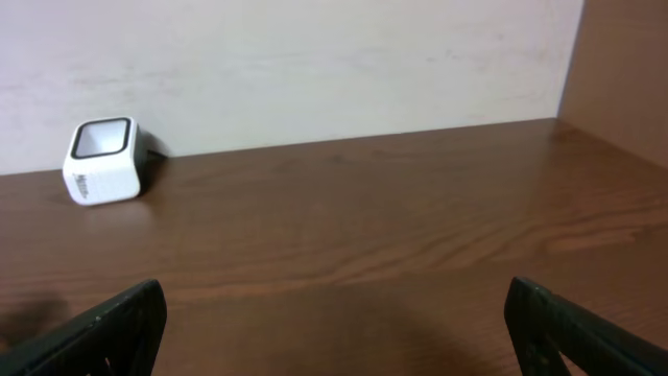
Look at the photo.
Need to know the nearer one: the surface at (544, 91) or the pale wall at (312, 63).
the pale wall at (312, 63)
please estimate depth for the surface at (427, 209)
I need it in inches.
approx. 16.8 inches
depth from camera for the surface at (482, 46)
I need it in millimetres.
approx. 565 millimetres
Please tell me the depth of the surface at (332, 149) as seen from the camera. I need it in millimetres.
approx. 589 millimetres
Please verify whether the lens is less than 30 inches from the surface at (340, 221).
yes
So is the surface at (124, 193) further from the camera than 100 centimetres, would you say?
no
